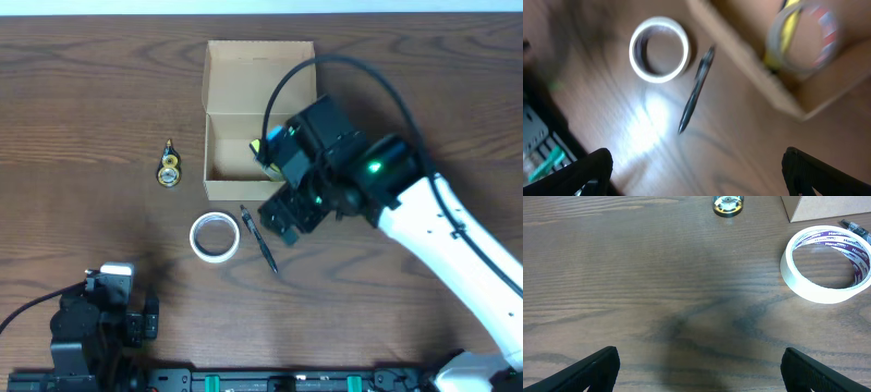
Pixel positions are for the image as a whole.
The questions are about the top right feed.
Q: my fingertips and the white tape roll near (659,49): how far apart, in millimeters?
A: It measures 226 millimeters.
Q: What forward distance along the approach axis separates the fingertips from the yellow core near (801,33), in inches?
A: Something like 7.5 inches.
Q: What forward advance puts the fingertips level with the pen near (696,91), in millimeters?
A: 184 millimeters or so.
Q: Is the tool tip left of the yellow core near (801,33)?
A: yes
